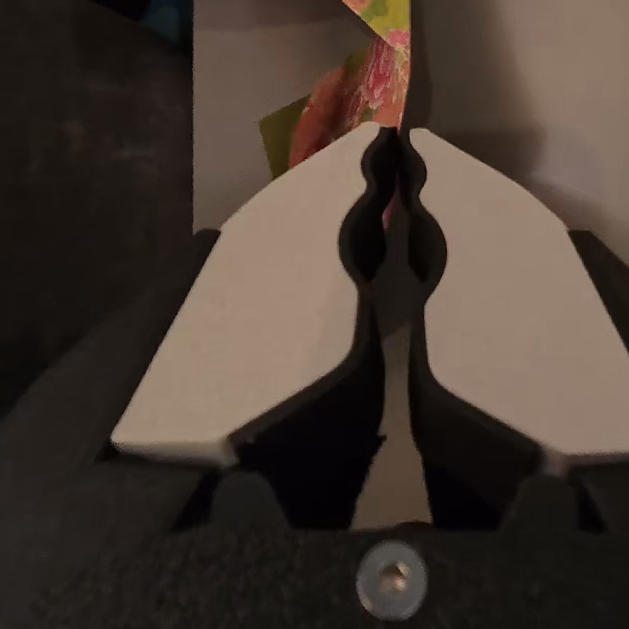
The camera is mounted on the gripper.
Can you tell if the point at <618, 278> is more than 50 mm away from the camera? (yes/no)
Yes
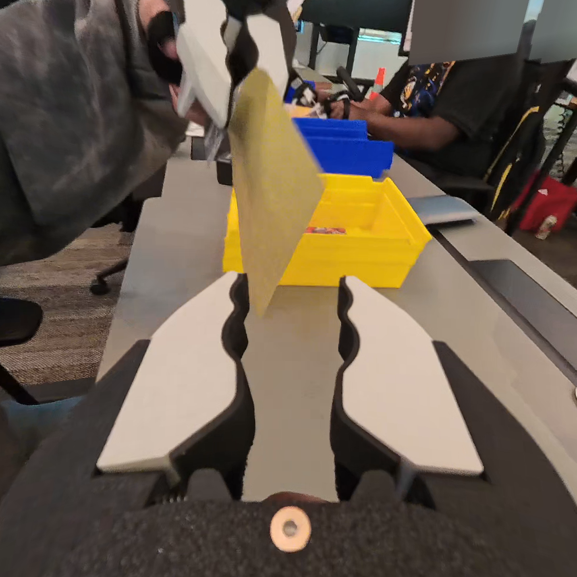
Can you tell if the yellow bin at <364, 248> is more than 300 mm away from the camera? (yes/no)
Yes
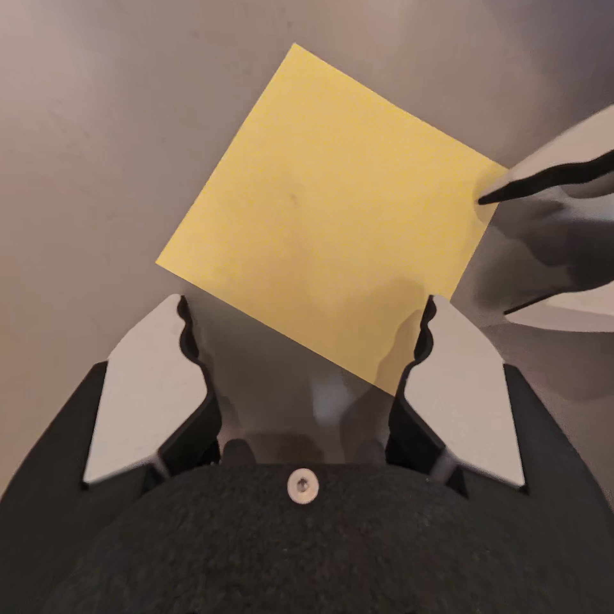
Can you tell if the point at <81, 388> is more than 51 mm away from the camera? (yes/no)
Yes
